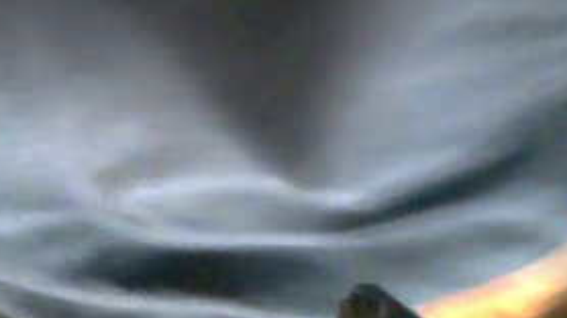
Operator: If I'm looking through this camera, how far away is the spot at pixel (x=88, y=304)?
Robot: 180 mm
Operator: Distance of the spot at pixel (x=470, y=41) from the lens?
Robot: 187 mm
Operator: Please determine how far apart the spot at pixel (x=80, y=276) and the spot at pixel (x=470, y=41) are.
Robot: 121 mm
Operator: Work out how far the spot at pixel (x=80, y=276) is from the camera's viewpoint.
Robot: 171 mm
